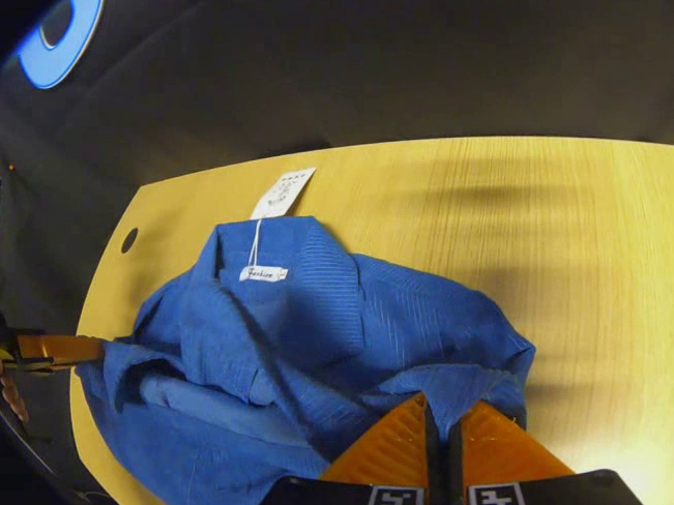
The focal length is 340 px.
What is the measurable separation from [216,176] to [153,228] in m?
0.14

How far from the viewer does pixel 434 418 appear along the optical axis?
0.11m

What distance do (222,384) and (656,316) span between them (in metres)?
0.31

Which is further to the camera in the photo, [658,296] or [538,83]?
[538,83]

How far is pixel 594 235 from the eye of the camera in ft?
0.54

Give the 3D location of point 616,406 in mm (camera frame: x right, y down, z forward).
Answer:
(139, 96, 108)

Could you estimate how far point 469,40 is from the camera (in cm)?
17.3

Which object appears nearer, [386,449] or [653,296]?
[386,449]

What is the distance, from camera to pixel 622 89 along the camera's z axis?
14.6 cm

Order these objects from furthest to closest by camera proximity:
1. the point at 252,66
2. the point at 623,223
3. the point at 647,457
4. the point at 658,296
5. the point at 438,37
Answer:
the point at 252,66
the point at 438,37
the point at 623,223
the point at 658,296
the point at 647,457

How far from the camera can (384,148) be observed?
1.013 feet

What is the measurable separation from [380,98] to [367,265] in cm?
16.7

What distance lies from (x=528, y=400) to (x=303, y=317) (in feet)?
0.53

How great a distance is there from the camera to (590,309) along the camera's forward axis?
0.14m

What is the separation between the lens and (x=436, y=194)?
0.25m

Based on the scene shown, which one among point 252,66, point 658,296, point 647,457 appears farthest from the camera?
point 252,66

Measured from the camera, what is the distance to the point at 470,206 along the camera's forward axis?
0.23 meters

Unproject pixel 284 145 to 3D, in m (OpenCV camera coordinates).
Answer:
(-0.070, -0.143, 0.375)

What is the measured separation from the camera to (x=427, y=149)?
281 mm

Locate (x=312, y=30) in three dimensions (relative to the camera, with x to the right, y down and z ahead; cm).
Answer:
(-3.6, -19.5, 20.4)

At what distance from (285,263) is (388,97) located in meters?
0.18

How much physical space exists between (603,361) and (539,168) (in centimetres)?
17.2
